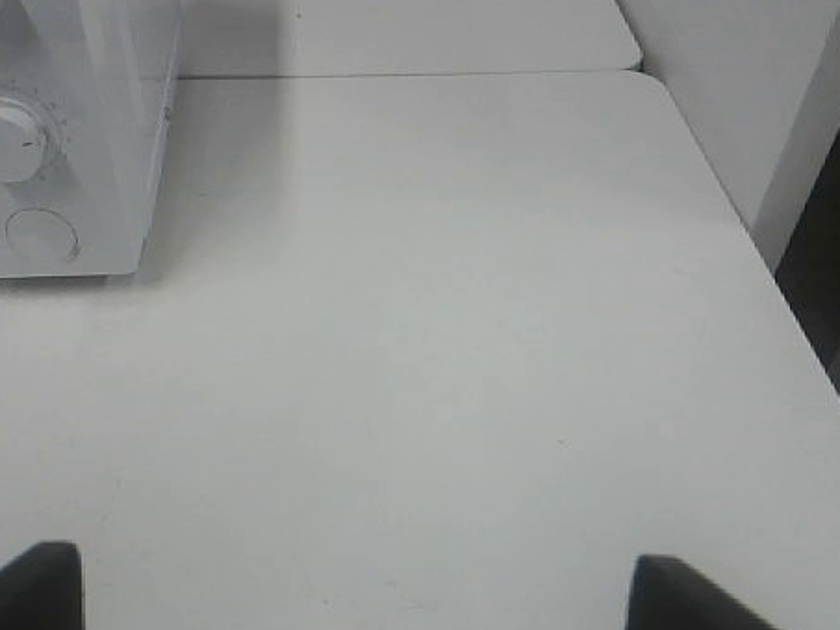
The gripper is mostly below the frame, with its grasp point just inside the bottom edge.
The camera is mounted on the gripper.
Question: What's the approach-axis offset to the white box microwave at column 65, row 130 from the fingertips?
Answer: 13.9 inches.

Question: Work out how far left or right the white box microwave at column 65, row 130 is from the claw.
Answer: 5.3 inches to the left.

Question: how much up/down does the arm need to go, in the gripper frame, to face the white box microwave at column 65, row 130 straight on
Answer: 0.8 inches up.

